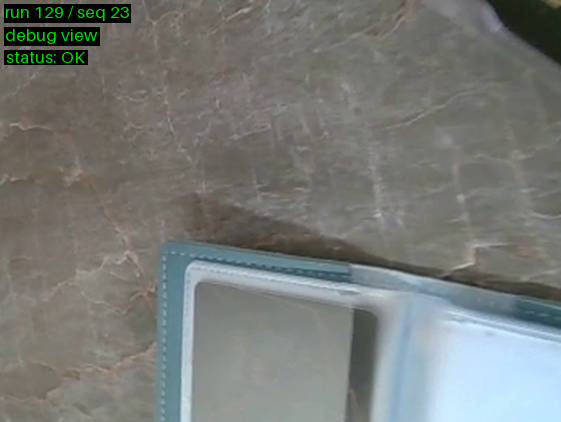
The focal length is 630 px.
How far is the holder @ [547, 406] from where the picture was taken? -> About 0.147 meters.
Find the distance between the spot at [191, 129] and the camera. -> Approximately 0.196 meters.
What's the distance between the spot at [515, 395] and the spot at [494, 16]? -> Straight line: 0.087 meters.
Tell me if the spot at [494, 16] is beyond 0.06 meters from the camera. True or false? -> true
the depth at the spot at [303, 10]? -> I'd estimate 0.172 meters.
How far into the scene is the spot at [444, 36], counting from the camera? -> It's roughly 0.155 meters from the lens.
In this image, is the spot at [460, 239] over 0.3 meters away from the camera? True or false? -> false
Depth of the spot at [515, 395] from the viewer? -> That's 0.150 meters.
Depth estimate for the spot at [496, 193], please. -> I'd say 0.154 meters.
